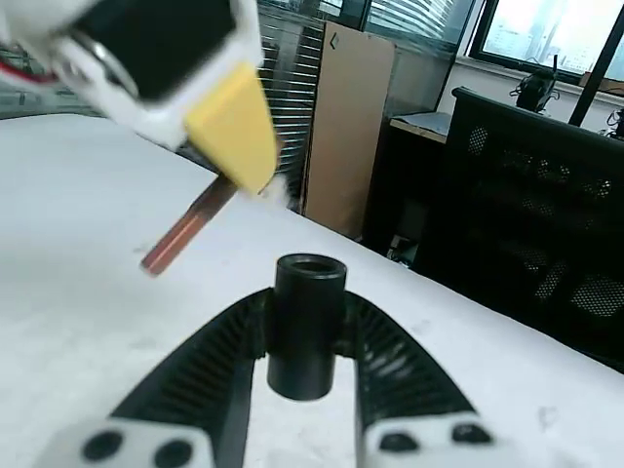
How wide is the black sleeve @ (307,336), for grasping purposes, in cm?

Close to 2.1 cm.

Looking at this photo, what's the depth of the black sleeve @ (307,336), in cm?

The camera is 11.7 cm from the black sleeve @ (307,336).

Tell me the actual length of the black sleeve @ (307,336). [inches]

Around 1.6 in, longest side.

